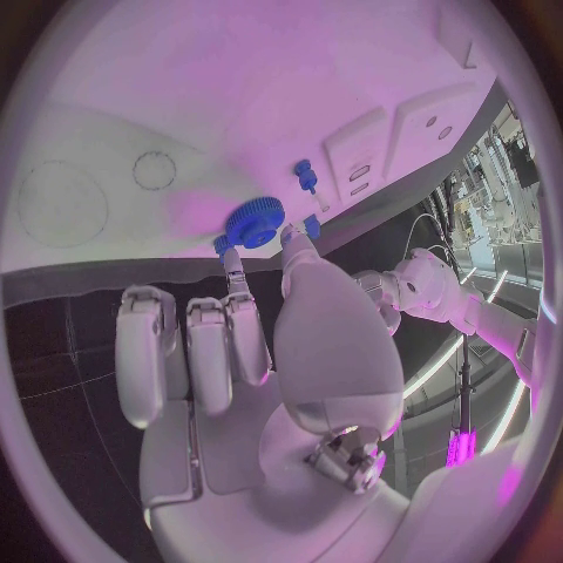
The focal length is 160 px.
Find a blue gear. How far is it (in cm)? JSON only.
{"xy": [255, 223], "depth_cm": 14.1}
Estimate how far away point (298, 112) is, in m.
0.069
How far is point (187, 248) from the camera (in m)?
0.152
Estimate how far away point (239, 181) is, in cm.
10.4
